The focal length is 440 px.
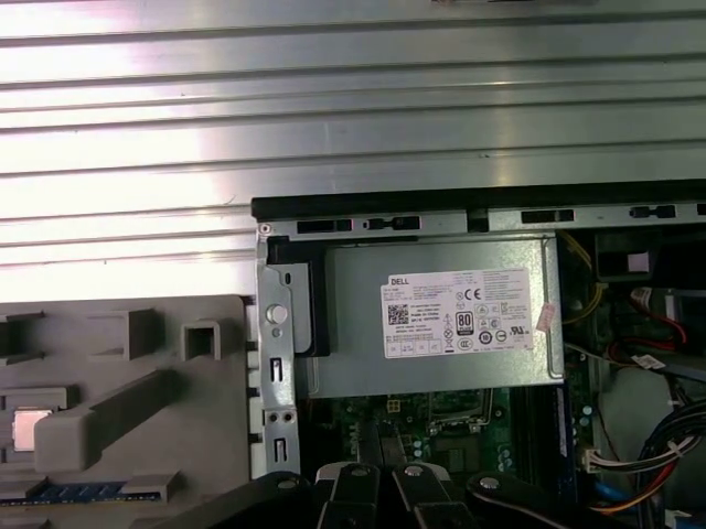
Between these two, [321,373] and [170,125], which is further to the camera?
[170,125]

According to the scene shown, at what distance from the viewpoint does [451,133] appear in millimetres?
391

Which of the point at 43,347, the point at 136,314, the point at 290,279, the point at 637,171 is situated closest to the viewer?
the point at 290,279

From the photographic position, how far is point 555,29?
0.397m

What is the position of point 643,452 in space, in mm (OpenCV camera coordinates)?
(217, 137, 323)

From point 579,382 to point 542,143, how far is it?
0.213m

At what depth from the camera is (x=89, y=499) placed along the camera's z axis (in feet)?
1.121

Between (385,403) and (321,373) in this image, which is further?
(385,403)

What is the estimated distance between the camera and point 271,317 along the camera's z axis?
209mm

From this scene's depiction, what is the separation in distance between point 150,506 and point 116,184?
27.8cm

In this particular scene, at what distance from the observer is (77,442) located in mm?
230

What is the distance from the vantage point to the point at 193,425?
0.370 metres

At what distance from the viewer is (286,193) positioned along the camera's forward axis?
1.264 feet

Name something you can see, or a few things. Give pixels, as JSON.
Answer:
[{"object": "cpu", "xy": [28, 429]}]

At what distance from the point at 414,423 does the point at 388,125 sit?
0.853 feet

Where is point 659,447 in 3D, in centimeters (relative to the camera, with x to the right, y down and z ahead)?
(22.4, 13.1, 31.6)

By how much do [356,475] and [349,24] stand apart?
394 millimetres

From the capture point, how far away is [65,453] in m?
0.229
